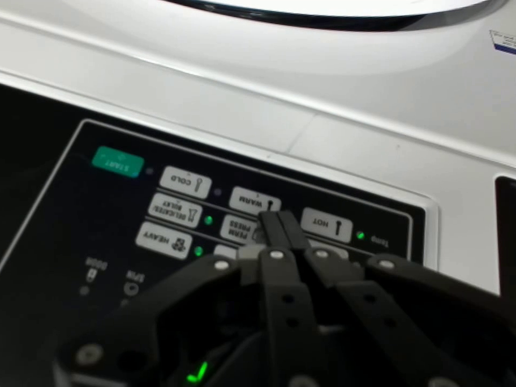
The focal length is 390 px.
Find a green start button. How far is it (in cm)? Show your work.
Location: (117, 162)
Edge pixels: (95, 154), (140, 169)
Size in the image = √((140 − 95)² + (169 − 154)²) = 47 px
Real size ≈ 2.4 cm
Depth = focal length × real size ÷ size in the image = 390 × 2.4 ÷ 47 = 19.9 cm
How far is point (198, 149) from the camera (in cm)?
20.1
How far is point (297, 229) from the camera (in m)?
0.15
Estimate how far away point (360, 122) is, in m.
0.22
